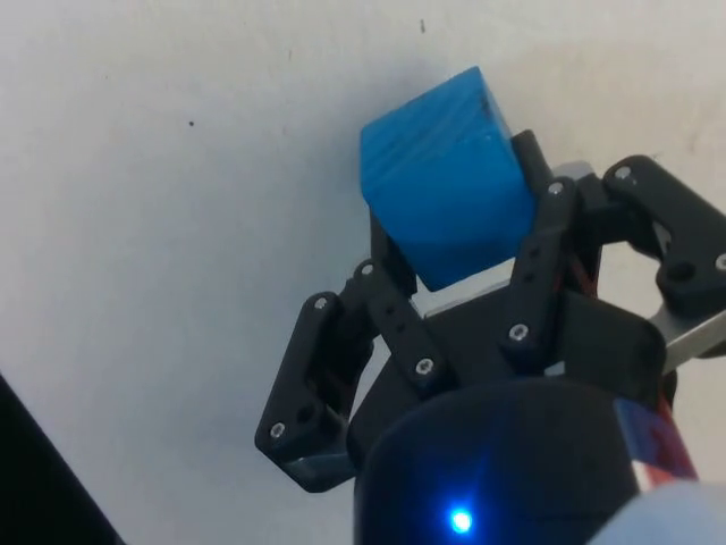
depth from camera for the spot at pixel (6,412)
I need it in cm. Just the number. 45.7
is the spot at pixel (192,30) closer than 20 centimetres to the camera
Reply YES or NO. NO
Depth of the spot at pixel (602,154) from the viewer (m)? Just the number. 0.321
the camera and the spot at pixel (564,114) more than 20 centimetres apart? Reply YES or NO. YES
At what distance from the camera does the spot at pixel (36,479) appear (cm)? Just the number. 49.8
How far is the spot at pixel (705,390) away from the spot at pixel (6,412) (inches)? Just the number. 17.2
